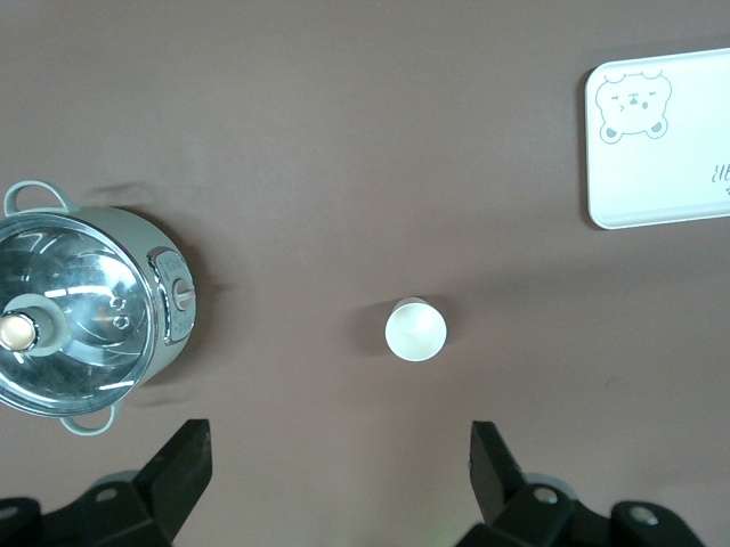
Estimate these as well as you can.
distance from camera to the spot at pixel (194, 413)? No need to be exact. 66 cm
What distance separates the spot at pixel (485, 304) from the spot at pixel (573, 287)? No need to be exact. 13 cm
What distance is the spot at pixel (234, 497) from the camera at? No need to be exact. 68 cm
